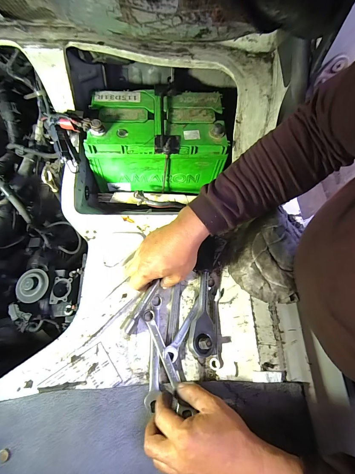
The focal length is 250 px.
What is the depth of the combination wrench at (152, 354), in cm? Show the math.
Opposite edges: (154, 297), (152, 412)
Physical size parallel to the image plane ~ 18.7 cm
Size in pixels = sqrt((154 - 152)**2 + (412 - 297)**2) = 115 px
Distance from the camera = focal length * physical size / size in pixels = 250 * 18.7 / 115 = 40.7 cm
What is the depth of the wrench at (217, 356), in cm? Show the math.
Opposite edges: (216, 288), (216, 371)
Physical size parallel to the image plane ~ 14.2 cm
Size in pixels = 371 - 288 = 83 px
Distance from the camera = focal length * physical size / size in pixels = 250 * 14.2 / 83 = 42.8 cm
